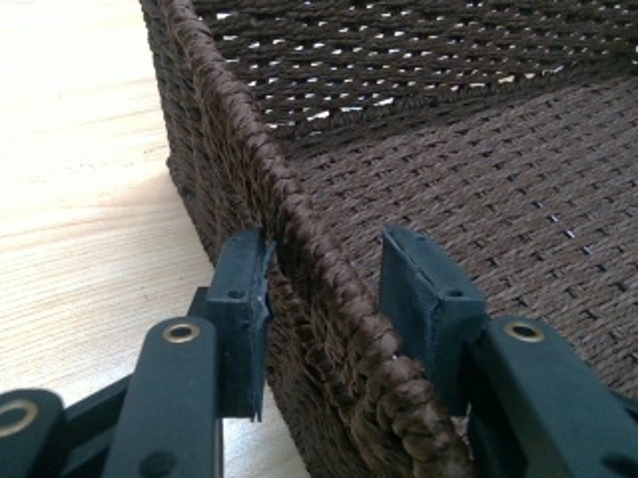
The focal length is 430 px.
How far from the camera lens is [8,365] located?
0.565 feet

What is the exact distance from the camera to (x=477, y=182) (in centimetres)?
25.1

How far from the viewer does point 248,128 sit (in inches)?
3.86

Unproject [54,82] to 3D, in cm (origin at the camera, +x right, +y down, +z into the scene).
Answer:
(-18.1, -10.8, 27.8)

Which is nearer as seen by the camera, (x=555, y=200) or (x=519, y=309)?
(x=519, y=309)

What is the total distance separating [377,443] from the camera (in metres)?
0.079

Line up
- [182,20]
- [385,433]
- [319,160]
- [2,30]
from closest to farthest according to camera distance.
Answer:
1. [385,433]
2. [182,20]
3. [319,160]
4. [2,30]

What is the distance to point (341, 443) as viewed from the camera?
99 millimetres

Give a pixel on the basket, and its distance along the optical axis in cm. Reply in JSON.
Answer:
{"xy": [473, 150], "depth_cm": 26.6}

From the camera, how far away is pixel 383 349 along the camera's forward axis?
0.073 metres

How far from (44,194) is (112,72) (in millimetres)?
115

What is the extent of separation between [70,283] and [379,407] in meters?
0.179

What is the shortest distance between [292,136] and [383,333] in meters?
0.193

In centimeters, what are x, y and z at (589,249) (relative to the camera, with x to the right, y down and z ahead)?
(13.8, 0.6, 23.5)

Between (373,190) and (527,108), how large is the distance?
5.38 inches

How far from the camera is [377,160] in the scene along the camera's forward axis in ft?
0.823

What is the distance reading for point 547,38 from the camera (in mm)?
299

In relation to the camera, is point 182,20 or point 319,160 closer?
point 182,20
